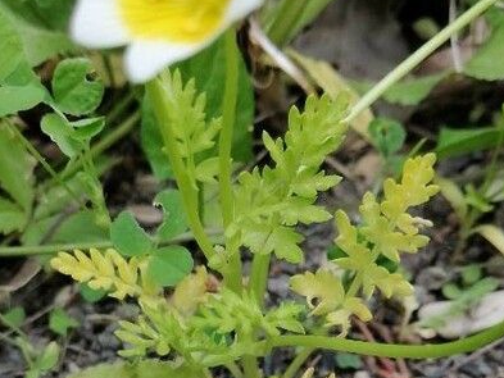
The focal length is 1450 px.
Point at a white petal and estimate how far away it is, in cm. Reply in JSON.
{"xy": [157, 57], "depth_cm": 18.3}
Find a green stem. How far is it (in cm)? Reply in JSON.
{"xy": [226, 147], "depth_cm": 20.8}
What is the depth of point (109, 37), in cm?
19.2
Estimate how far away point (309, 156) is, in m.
0.208
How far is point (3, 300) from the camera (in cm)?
26.8
